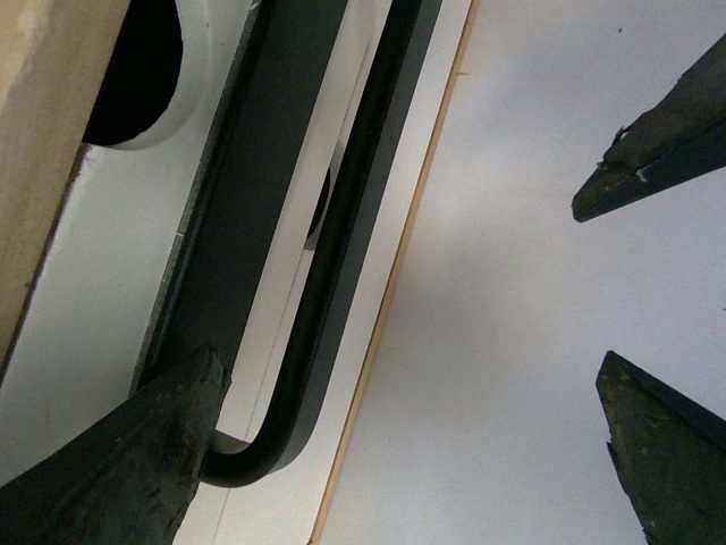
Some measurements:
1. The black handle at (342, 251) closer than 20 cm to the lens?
Yes
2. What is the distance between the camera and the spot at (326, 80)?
It's 12.5 cm away.
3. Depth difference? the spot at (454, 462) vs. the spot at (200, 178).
It's 14.0 cm deeper.
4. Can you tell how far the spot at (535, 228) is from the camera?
I'd estimate 24.3 cm.
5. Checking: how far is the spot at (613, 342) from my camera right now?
About 22.1 cm.
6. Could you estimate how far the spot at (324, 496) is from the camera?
About 24.2 cm from the camera.
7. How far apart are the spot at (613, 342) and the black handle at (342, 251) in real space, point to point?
Approximately 18.5 cm.
